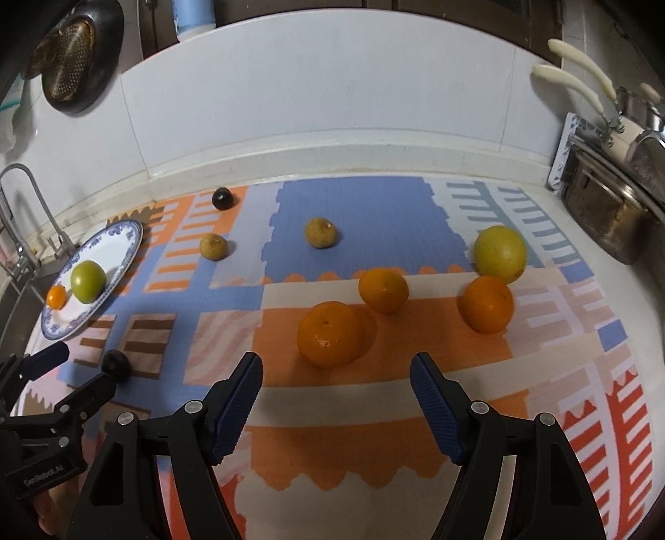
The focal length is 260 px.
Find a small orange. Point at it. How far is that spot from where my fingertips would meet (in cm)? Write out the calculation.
Where the fingertips would meet: at (338, 356), depth ≈ 12.9 cm
Small orange: at (331, 332), depth ≈ 13.5 cm
Forward = object depth - fingertip depth = 13.5 - 12.9 = 0.6 cm
Right of the fingertips ≈ -0.4 cm
Down from the fingertips ≈ -1.1 cm
Straight-line distance = sqrt(forward^2 + right^2 + down^2) = sqrt(0.6^2 + (-0.4)^2 + (-1.1)^2) = 1.3 cm
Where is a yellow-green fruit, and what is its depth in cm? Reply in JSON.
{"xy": [499, 250], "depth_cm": 16.9}
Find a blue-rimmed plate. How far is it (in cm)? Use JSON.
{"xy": [119, 256], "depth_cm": 24.0}
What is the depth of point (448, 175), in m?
0.323
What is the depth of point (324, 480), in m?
0.108
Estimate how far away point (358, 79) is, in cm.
24.9
